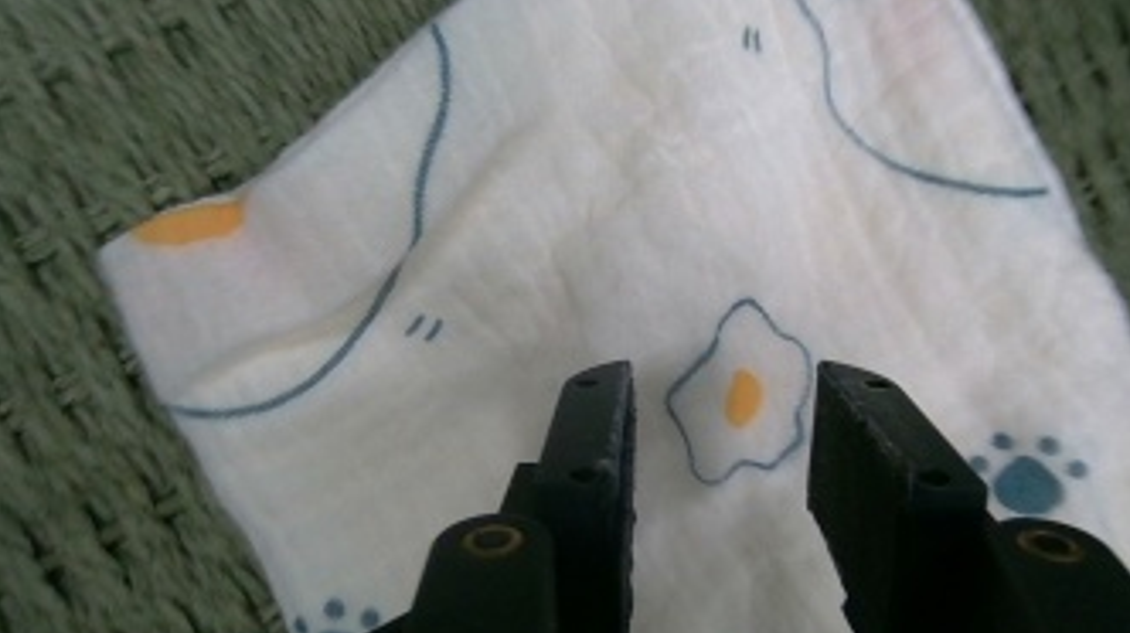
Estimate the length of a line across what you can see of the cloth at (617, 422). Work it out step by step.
Real size ~ 15.0 cm
Edge pixels: (288, 611), (1053, 173)
Apparent size = sqrt((1053 - 288)**2 + (611 - 173)**2) = 882 px
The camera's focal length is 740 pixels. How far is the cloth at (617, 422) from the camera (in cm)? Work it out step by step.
Depth = focal length * real size / apparent size = 740 * 15.0 / 882 = 12.6 cm
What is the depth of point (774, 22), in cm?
12.4
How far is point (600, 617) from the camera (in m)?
0.075
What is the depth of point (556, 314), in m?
0.123
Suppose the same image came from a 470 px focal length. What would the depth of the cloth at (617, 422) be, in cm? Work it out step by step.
Depth = focal length * real size / apparent size = 470 * 15.0 / 882 = 8.0 cm
